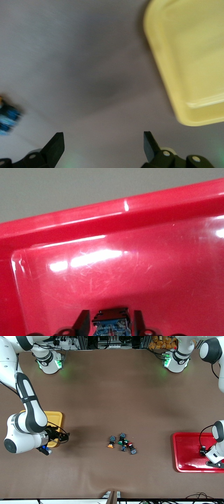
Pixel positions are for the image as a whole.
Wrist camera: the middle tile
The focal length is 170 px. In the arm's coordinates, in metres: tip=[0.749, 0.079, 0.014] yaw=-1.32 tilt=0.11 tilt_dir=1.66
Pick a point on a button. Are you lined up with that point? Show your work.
Button: pixel (112, 331)
Where the gripper would land: (111, 325)
Gap right in the picture ≈ 0.003 m
Gap up in the picture ≈ 0.001 m
Picture right, in the arm's axes = (cos(yaw), sin(yaw)) = (cos(-1.32), sin(-1.32)) = (0.248, -0.969)
Picture up, in the arm's axes = (-sin(yaw), cos(yaw)) = (0.969, 0.248)
Move = gap right × picture right + gap up × picture up = 0.003 × (0.248, -0.969) + 0.001 × (0.969, 0.248) = (0.002, -0.003) m
Goal = tip + move = (0.749, 0.079) + (0.002, -0.003) = (0.751, 0.076) m
Distance to move = √(0.002² + (-0.003)²) = 0.004 m
Lined up (within 0.02 m)? 0.004 < 0.02, so yes
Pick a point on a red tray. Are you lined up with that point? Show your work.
Red tray: pixel (154, 266)
Where the gripper would land: (111, 325)
Gap right in the picture ≈ 0.044 m
Gap up in the picture ≈ 0.058 m
Picture right, in the arm's axes = (cos(yaw), sin(yaw)) = (cos(-1.32), sin(-1.32)) = (0.248, -0.969)
Picture up, in the arm's axes = (-sin(yaw), cos(yaw)) = (0.969, 0.248)
Move = gap right × picture right + gap up × picture up = 0.044 × (0.248, -0.969) + 0.058 × (0.969, 0.248) = (0.067, -0.028) m
Goal = tip + move = (0.749, 0.079) + (0.067, -0.028) = (0.816, 0.051) m
Distance to move = √(0.067² + (-0.028)²) = 0.073 m
Lined up (within 0.02 m)? 0.073 ≥ 0.02, so no
